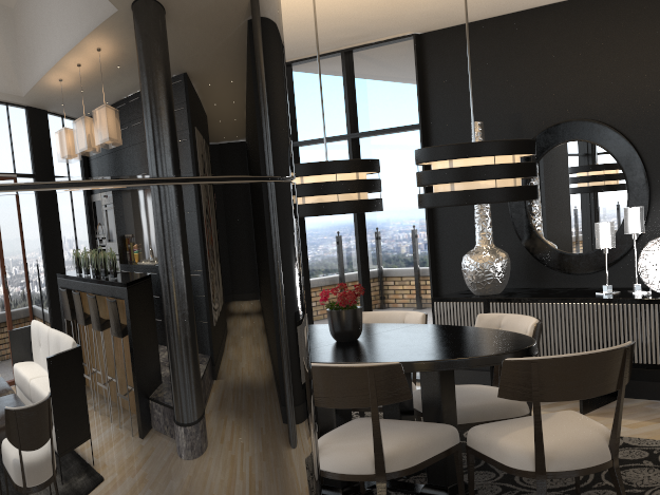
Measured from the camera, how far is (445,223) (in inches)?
286

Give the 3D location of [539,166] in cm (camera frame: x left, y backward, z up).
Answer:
(-149, -665, 58)

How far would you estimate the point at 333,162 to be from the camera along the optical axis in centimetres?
452

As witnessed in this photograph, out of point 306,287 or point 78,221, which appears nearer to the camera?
point 78,221

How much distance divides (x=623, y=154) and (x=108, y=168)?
18.6ft

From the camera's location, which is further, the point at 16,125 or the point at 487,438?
the point at 487,438

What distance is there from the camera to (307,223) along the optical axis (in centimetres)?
824

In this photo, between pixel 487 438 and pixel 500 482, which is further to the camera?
pixel 500 482

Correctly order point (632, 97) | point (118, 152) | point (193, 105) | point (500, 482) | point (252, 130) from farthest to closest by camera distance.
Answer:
point (632, 97), point (500, 482), point (252, 130), point (193, 105), point (118, 152)

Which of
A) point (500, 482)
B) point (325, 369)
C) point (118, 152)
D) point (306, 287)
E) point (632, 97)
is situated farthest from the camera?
point (306, 287)

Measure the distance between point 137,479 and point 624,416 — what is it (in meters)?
5.29

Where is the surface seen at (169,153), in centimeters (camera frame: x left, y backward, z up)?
(18, -106, 10)

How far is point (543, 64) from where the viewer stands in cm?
659

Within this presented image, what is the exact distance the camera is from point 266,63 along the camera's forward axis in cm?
123

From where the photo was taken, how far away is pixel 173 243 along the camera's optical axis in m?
1.06

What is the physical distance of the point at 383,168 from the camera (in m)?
7.62

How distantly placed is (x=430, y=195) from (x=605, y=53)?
2.84 metres

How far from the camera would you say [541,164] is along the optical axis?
21.8 ft

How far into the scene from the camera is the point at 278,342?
1.21 meters

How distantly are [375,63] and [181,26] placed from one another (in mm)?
6647

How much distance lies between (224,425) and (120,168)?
0.33 metres

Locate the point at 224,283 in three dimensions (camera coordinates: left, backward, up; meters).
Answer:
(0.13, -1.12, -0.04)

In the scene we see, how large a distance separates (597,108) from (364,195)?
2.41 m
